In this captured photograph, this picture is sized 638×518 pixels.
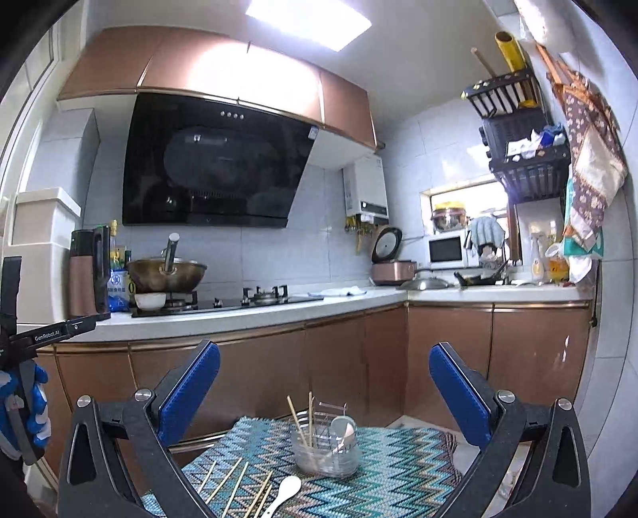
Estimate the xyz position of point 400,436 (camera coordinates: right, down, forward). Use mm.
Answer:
(200, 434, 516)

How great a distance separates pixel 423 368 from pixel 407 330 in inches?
8.55

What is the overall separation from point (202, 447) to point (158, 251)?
882mm

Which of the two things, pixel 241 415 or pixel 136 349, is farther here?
pixel 241 415

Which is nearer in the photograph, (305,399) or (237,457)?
(237,457)

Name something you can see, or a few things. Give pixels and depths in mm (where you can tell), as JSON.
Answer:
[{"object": "holder", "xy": [325, 450], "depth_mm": 395}, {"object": "mat", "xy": [398, 469], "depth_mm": 389}, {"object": "chopsticks", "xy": [235, 488]}, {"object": "cabinets", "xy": [255, 370], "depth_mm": 690}, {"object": "spoon", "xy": [288, 489]}]

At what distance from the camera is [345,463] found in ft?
1.267

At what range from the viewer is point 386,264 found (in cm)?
161.4

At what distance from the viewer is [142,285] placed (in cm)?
67.8

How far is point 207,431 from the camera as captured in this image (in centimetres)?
56.9

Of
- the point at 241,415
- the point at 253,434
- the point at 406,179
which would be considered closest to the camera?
the point at 253,434

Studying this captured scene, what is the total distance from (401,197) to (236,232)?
50.47 inches

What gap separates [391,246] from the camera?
1775mm

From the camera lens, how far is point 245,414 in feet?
2.141

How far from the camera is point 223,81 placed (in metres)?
0.777

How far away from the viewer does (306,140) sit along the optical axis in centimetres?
110.0

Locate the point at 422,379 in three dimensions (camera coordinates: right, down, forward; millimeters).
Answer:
(496, 549, 1089)

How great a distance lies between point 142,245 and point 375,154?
1869 millimetres
